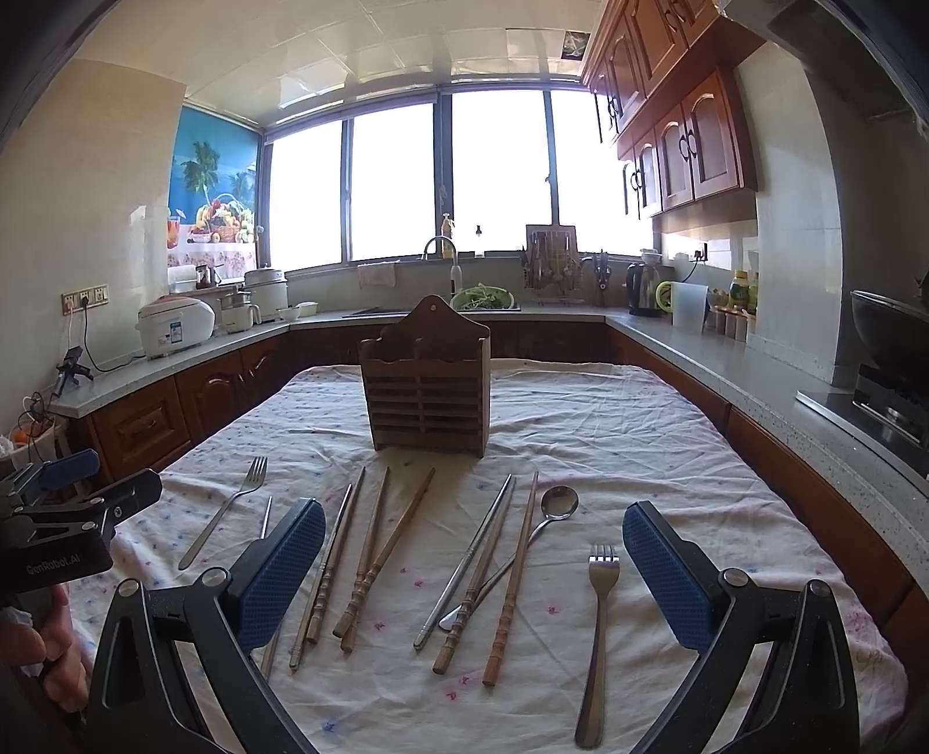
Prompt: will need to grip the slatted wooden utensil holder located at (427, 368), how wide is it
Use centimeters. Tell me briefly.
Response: Just about 14.9 centimetres.

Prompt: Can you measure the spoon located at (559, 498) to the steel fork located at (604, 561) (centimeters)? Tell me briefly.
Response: Looks like 9.5 centimetres.

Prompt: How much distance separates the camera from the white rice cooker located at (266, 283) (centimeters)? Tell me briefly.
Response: It's 164.2 centimetres away.

